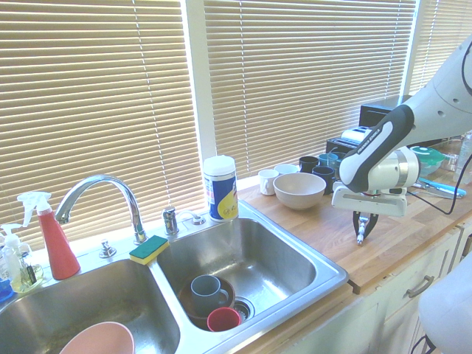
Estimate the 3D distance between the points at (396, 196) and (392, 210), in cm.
5.1
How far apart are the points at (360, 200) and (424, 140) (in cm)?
33.6
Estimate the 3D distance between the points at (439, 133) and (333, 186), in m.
0.377
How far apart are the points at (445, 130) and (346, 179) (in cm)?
22.6
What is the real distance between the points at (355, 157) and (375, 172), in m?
0.056
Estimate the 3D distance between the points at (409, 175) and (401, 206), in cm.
17.6
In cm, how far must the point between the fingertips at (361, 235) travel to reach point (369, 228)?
4.3
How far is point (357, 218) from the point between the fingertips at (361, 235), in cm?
7.1
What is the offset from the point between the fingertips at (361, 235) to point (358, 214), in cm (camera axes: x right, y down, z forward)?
-2.7, -6.9, -3.9
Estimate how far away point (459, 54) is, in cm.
43.2
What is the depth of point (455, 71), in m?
0.438
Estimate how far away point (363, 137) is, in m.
0.762
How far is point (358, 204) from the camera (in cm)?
84.4
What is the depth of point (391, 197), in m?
0.791
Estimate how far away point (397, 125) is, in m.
0.530
